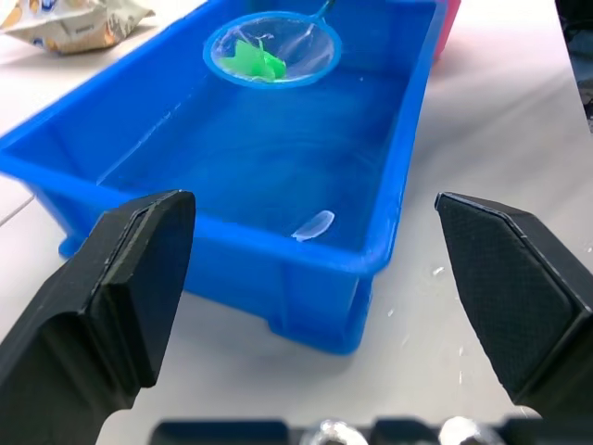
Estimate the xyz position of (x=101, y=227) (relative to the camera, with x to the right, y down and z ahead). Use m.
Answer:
(-0.036, 0.001, 0.068)

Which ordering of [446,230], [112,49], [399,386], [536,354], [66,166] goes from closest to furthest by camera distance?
[536,354], [446,230], [399,386], [66,166], [112,49]

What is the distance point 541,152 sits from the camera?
277mm

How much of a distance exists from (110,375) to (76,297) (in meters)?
0.016

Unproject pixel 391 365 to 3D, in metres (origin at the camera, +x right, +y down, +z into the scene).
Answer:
(0.045, 0.067, 0.168)

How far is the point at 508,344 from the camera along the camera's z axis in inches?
2.73

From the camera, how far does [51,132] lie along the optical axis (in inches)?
7.47

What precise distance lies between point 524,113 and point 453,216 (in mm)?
283

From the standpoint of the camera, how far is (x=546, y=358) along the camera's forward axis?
60 mm

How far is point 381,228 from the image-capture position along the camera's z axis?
0.138 metres

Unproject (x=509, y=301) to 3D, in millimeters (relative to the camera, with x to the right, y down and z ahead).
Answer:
(41, 15, 69)

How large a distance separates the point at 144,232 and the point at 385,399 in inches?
5.43

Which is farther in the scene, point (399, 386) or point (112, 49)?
point (112, 49)

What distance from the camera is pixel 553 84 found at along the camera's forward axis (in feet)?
1.091

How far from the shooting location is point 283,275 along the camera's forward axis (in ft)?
0.474

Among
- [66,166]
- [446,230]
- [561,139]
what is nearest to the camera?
[446,230]

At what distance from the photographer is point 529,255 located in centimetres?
6.4

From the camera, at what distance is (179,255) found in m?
0.083

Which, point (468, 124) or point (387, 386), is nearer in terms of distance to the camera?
point (387, 386)

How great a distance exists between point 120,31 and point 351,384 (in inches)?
15.78

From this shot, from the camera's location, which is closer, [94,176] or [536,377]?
[536,377]

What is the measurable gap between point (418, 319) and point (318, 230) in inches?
2.85
